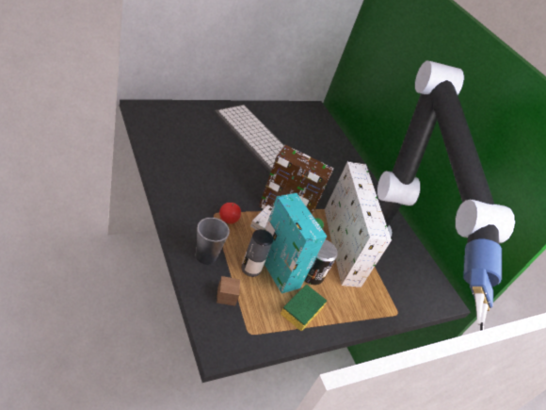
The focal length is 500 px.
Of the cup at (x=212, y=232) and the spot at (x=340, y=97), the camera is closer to the cup at (x=212, y=232).
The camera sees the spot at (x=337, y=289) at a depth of 4.4 feet.
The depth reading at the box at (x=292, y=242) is 4.0 feet.
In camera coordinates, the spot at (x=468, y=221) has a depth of 3.6 feet.
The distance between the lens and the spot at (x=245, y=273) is 4.3 feet.
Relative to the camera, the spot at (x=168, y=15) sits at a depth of 5.1 feet.
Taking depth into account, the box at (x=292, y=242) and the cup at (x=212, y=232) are 0.7 feet apart.
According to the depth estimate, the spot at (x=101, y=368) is 5.7 feet from the camera.
